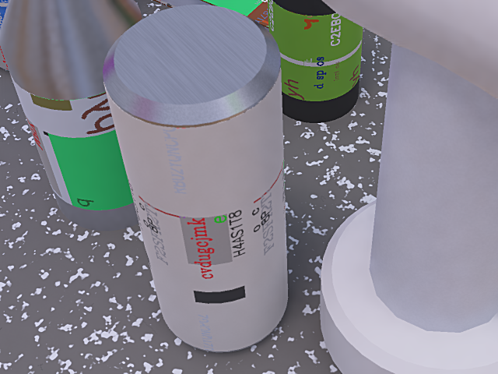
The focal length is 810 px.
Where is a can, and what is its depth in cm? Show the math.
Position in the image: (205, 168)
Edge pixels: (128, 180), (283, 176)
Size in the image = √((283 - 128)² + (180 - 176)²) = 155 px
Physical size ≈ 5.0 cm
Depth = focal length · physical size / size in the image = 810 · 5.0 / 155 = 26.1 cm
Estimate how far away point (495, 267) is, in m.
0.260
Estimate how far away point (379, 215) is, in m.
0.273
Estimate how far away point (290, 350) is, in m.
0.324
